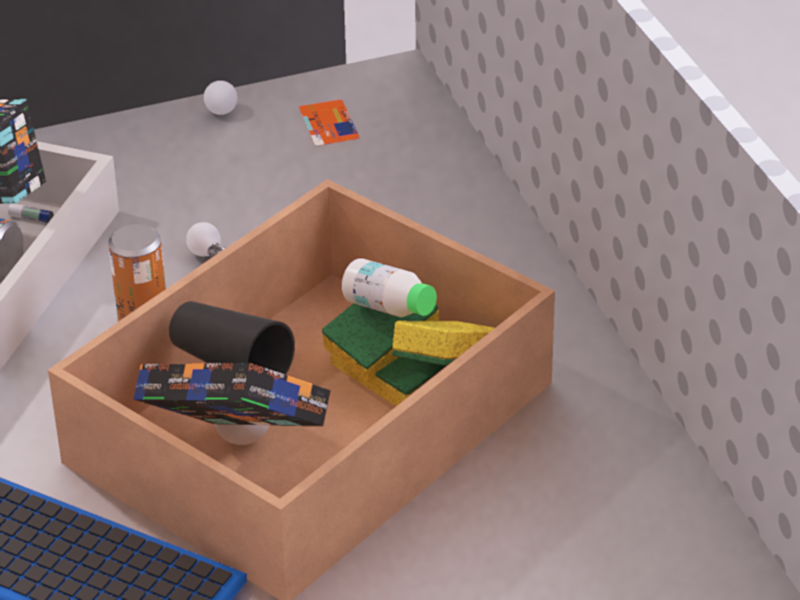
Find the real distance, not the image one, between the card at (x=329, y=122) and the bottle at (x=387, y=289).
(1) 0.49 m
(2) 0.28 m
Answer: (1)
Estimate, in the real 3D scene, the distance from pixel (x=485, y=69) to the battery at (x=30, y=213).
(1) 0.54 m
(2) 0.26 m
(3) 0.37 m
(4) 0.18 m
Answer: (1)
Between the sponge at (x=435, y=340) and pixel (x=536, y=559), what's the distance?
(1) 1.02 m
(2) 0.49 m
(3) 0.24 m
(4) 0.12 m
Answer: (3)
Give me the depth of the bottle at (x=387, y=289).
(1) 2.24 m
(2) 4.58 m
Answer: (1)
Estimate how far pixel (x=432, y=433) lies from pixel (x=74, y=560) in the physical scene.
(1) 0.36 m
(2) 0.56 m
Answer: (1)
How far is the battery at (x=30, y=213) from me, looking through this camera?
(1) 1.24 m
(2) 2.53 m
Answer: (2)
how far past pixel (x=74, y=560) is the card at (x=329, y=122), depth-wise
(1) 0.16 m
(2) 0.30 m
(3) 0.58 m
(4) 0.08 m
Answer: (3)
What's the z-distance of pixel (x=536, y=559) from the camera?
(1) 3.03 m
(2) 2.11 m
Answer: (2)
